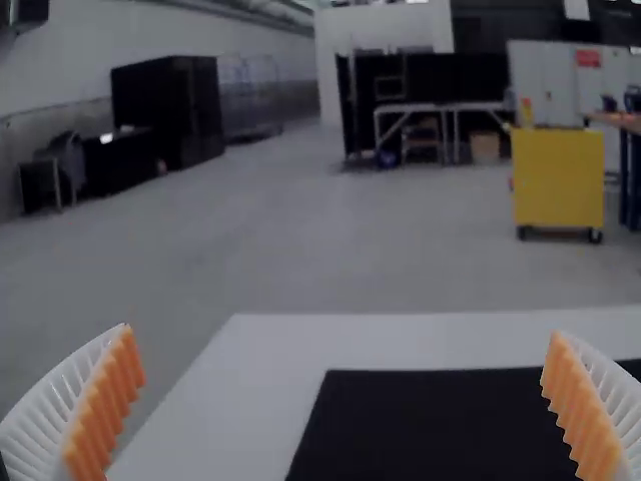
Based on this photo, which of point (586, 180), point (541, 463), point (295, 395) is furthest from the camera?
point (586, 180)

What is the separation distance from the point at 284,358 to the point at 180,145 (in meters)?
5.011

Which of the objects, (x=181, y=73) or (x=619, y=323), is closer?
(x=619, y=323)

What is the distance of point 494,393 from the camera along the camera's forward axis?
0.790m

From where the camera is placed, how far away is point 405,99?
229.12 inches

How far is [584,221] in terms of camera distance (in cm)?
322.4

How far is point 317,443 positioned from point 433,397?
195mm

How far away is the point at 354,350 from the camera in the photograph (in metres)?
0.972

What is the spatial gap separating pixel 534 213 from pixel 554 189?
210 millimetres

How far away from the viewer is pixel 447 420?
73.3 cm

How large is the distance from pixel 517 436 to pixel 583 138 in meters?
2.847

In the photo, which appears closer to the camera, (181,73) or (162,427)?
(162,427)

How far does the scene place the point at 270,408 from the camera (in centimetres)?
80.3

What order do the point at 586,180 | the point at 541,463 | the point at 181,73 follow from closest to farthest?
the point at 541,463 → the point at 586,180 → the point at 181,73

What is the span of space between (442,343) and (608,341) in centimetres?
32.0

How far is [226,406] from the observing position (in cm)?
81.2

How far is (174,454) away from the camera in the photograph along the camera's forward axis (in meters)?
0.689

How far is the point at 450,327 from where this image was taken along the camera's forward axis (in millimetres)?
1034

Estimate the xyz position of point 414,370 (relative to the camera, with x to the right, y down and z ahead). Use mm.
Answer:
(112, 196, 885)

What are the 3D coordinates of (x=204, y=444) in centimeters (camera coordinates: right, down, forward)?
(-19.7, 27.2, 71.1)

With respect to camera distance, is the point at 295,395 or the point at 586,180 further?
the point at 586,180

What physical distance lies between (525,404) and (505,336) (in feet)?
0.787

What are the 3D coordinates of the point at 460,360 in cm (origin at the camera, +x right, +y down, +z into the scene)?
(19.4, 18.6, 90.6)
